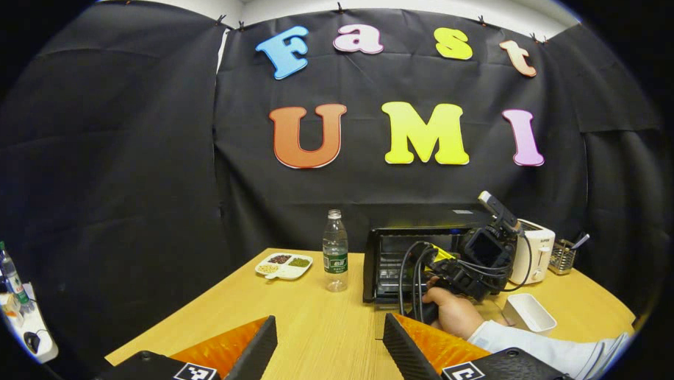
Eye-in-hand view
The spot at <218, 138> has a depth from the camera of 33.9 in.
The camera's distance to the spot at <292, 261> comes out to 25.4 in.
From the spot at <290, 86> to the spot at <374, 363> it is 40.6 in.
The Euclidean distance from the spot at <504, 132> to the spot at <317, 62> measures 32.8 in.
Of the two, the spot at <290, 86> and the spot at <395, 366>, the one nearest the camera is the spot at <395, 366>.
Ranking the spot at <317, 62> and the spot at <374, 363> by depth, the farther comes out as the spot at <317, 62>.
